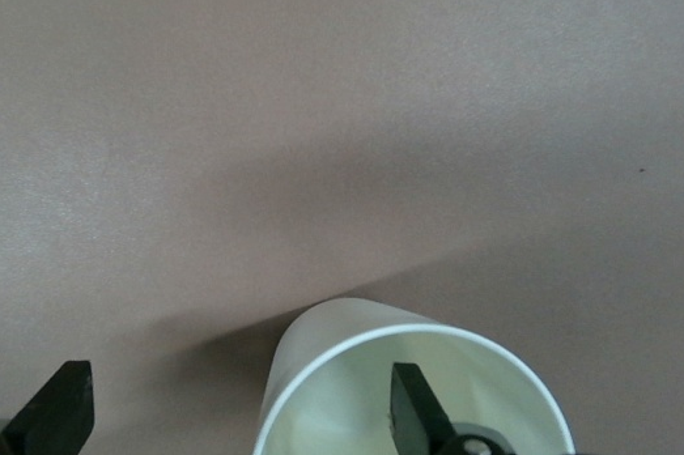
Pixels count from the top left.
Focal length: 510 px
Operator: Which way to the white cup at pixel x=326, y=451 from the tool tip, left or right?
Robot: Right.
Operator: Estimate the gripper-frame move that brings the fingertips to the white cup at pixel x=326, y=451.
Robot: 3.0 cm right, 3.4 cm down and 2.1 cm forward.
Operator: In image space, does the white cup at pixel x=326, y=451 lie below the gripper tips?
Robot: Yes.
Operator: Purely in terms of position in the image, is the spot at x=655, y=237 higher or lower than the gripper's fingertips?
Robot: Higher.
